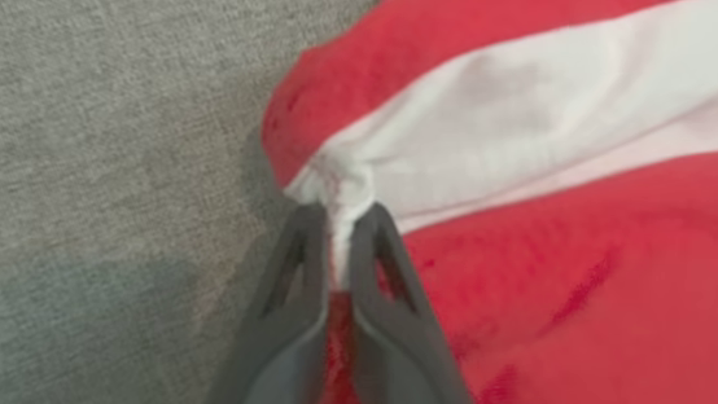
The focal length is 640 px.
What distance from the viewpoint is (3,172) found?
11.5 centimetres

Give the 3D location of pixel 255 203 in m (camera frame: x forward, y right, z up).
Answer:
(0.132, -0.022, 0.000)

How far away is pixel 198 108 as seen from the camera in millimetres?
129

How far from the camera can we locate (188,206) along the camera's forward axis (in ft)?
0.416

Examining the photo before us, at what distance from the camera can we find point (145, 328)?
0.122 meters

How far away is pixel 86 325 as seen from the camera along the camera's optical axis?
0.119 metres

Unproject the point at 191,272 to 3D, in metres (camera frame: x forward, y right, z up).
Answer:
(0.126, -0.034, -0.014)

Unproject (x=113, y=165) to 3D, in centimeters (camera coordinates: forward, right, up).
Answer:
(12.2, -4.9, 0.7)

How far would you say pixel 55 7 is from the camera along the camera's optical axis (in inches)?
4.76

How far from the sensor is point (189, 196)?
0.417 feet

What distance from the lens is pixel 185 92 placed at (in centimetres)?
12.9

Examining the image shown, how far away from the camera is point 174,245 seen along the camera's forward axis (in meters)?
0.125
